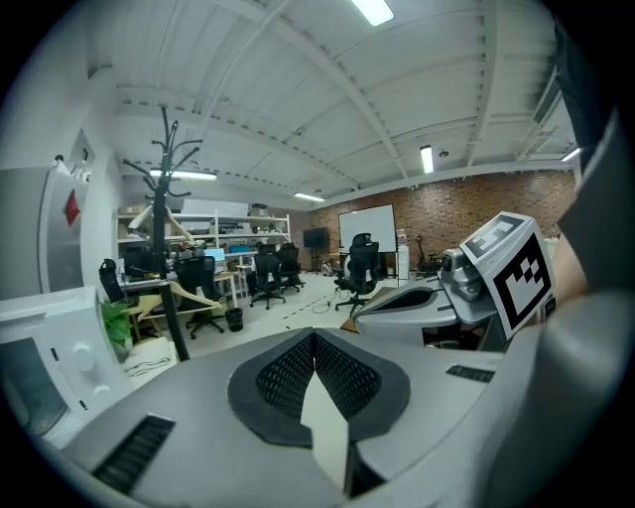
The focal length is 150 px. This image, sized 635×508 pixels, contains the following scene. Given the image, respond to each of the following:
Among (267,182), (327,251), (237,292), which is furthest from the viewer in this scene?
(327,251)

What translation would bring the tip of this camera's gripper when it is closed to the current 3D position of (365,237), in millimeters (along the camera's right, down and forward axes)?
(694, -197, 1812)

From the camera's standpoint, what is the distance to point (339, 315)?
6.882 feet

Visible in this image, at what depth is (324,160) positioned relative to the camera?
118.84 inches

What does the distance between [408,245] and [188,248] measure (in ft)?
15.210

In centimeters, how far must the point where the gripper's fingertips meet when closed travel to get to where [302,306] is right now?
263.4

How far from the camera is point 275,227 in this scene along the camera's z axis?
157.67 inches

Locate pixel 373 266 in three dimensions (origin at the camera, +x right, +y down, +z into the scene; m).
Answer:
(0.868, 0.258, 2.042)

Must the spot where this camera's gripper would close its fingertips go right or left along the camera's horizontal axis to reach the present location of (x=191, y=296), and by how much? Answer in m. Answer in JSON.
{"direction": "left", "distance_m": 0.565}

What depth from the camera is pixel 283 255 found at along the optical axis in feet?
12.228

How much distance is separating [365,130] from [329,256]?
12.913ft

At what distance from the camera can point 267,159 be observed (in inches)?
107.60

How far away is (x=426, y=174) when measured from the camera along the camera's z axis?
3208mm

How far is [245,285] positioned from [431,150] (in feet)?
13.935

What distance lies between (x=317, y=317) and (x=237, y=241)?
2.747m

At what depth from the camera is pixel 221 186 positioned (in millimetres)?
3236

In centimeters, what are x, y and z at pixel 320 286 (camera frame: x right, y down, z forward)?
(20.5, 95.7, 370.2)

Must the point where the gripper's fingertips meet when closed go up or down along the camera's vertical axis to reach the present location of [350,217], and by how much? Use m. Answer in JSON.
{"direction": "up", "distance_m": 0.707}

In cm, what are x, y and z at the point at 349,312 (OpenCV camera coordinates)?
(56.7, 98.0, 216.1)

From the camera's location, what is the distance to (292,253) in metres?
3.758

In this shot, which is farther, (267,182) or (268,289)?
(267,182)

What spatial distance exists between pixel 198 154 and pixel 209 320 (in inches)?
111.19

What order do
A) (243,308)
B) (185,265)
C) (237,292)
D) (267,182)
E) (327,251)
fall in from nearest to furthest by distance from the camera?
(185,265)
(243,308)
(237,292)
(267,182)
(327,251)

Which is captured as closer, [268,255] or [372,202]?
[268,255]

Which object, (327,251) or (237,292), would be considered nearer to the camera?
(237,292)

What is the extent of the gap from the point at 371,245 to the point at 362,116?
1.927 metres

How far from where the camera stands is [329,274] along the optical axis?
15.603ft
